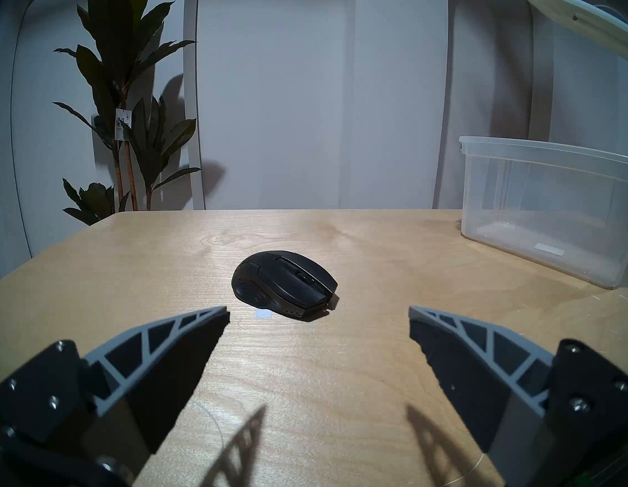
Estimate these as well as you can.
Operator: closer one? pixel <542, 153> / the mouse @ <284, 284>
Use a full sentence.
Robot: Between pixel <542, 153> and the mouse @ <284, 284>, the one that comes first in depth is the mouse @ <284, 284>.
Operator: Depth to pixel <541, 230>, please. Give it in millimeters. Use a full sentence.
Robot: From the lens, pixel <541, 230> is about 330mm away.
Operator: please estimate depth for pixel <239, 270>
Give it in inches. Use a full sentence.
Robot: Relative to the camera, pixel <239, 270> sits at a depth of 10.5in.
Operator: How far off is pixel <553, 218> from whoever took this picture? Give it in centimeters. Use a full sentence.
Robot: Seen from the camera, pixel <553, 218> lies at a depth of 31.1cm.
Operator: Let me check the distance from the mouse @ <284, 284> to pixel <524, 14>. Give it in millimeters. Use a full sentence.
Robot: Between the mouse @ <284, 284> and pixel <524, 14>, the distance is 2330mm.
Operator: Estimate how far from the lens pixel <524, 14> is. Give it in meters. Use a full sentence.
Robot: Seen from the camera, pixel <524, 14> lies at a depth of 1.290m.
